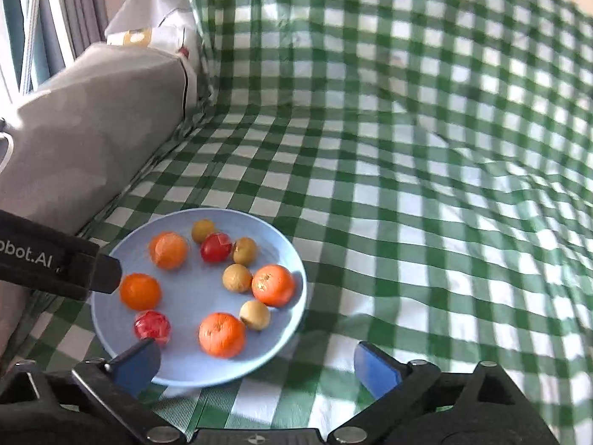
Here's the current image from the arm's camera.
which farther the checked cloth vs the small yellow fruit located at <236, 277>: checked cloth
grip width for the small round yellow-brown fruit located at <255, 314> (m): 0.026
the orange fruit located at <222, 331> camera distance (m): 0.237
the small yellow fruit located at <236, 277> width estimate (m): 0.026
